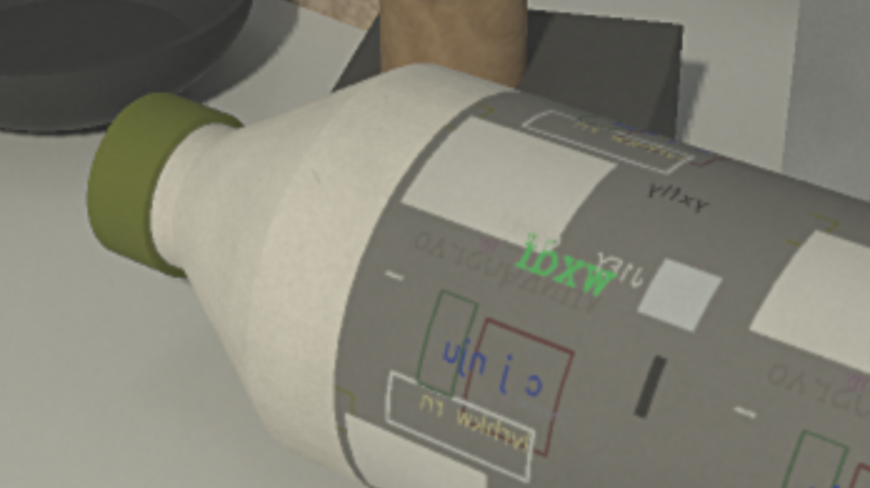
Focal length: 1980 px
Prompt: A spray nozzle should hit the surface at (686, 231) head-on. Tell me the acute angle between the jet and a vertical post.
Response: approx. 16 deg

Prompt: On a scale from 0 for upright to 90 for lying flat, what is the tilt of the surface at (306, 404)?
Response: approx. 5 deg

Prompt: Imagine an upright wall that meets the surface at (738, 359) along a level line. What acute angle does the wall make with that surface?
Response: approx. 49 deg

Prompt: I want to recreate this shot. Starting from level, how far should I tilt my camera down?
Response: approx. 33 deg

